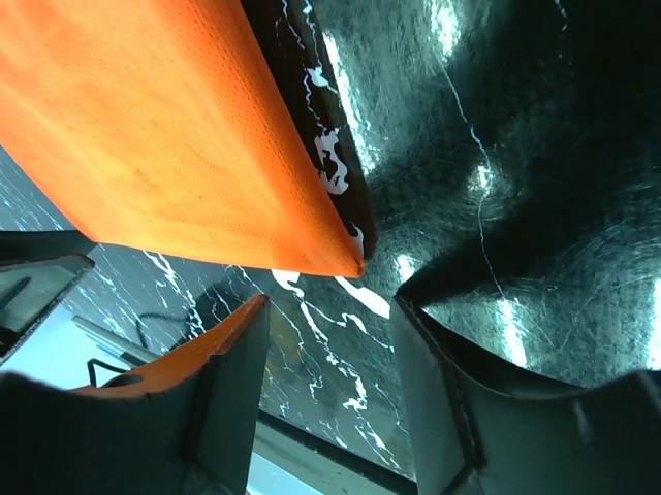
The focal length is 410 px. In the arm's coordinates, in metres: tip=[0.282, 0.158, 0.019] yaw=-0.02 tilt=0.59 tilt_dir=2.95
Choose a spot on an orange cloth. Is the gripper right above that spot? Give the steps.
Orange cloth: at (146, 118)
Going straight down, the gripper lands at: (350, 279)
Gap right in the picture ≈ -0.076 m
Gap up in the picture ≈ 0.052 m
Picture right, in the arm's axes = (cos(yaw), sin(yaw)) = (cos(-0.02), sin(-0.02)) = (1.000, -0.020)
Picture up, in the arm's axes = (-sin(yaw), cos(yaw)) = (0.020, 1.000)
Move = gap right × picture right + gap up × picture up = -0.076 × (1.000, -0.020) + 0.052 × (0.020, 1.000) = (-0.075, 0.054) m
Goal = tip + move = (0.282, 0.158) + (-0.075, 0.054) = (0.207, 0.212) m
Distance to move = √((-0.075)² + 0.054²) = 0.092 m
Lined up (within 0.02 m)? 0.092 ≥ 0.02, so no
